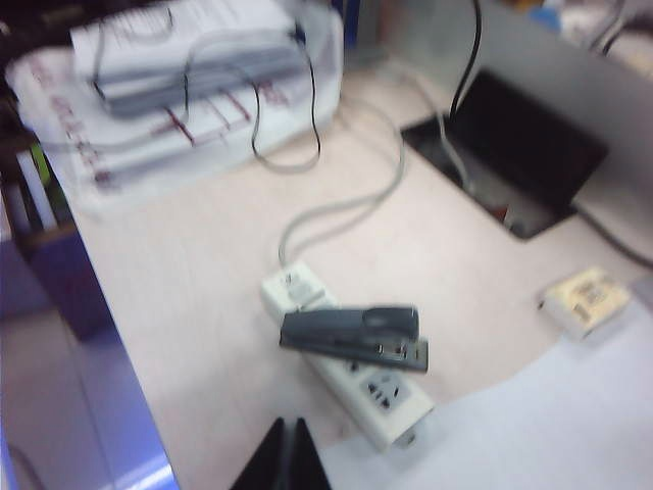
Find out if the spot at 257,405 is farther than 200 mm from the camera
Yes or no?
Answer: yes
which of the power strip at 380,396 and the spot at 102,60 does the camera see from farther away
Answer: It's the spot at 102,60.
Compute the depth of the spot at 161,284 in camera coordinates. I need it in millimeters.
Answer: It's 507 mm away.
